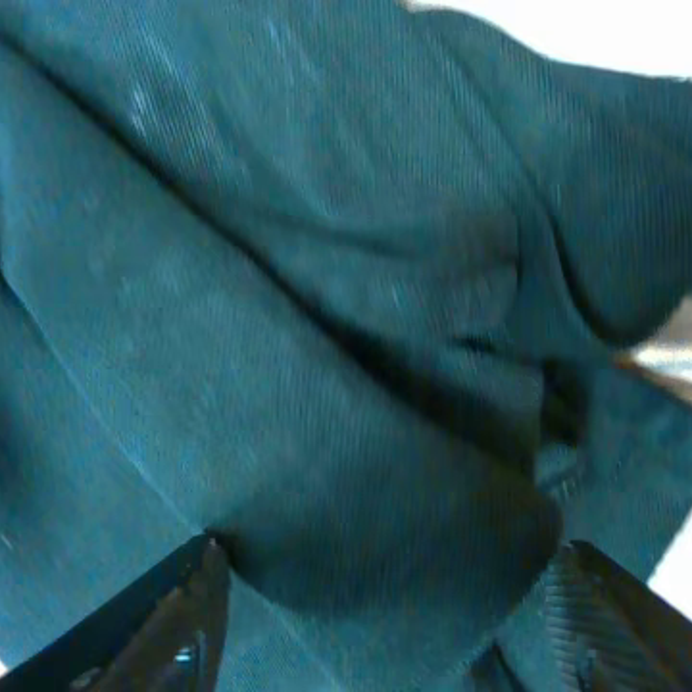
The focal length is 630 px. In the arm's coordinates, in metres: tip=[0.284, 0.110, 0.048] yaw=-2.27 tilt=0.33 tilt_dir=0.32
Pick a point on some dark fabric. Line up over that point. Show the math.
Dark fabric: at (231, 258)
Going straight down, the gripper lands at: (386, 569)
Gap right in the image: about -0.032 m
Gap up in the image: about 0.045 m
Image right, in the arm's axes = (cos(yaw), sin(yaw)) = (cos(-2.27), sin(-2.27)) = (-0.644, -0.765)
Image up, in the arm's axes = (-sin(yaw), cos(yaw)) = (0.765, -0.644)
Move = gap right * image right + gap up * image up = -0.032 * (-0.644, -0.765) + 0.045 * (0.765, -0.644) = (0.055, -0.004) m
New position = tip + move = (0.284, 0.110) + (0.055, -0.004) = (0.339, 0.106) m
Distance to move = sqrt(0.055^2 + (-0.004)^2) = 0.055 m
Lined up before the move (within 0.02 m)? 0.055 >= 0.02, so no
